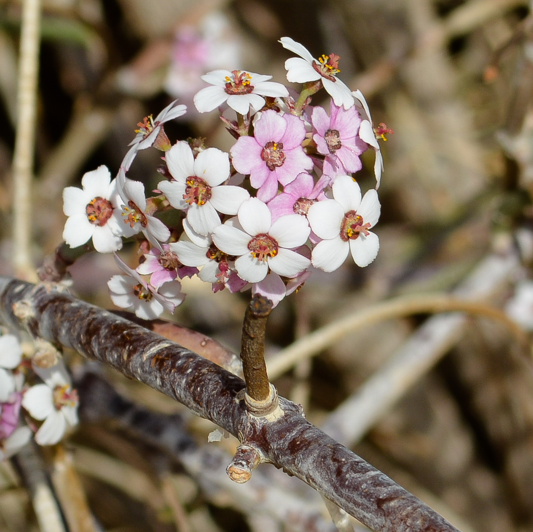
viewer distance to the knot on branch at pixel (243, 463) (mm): 118
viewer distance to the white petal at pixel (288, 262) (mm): 122
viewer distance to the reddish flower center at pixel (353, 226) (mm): 127
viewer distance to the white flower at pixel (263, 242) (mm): 121
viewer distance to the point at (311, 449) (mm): 119
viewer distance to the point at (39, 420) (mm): 155
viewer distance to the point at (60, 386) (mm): 156
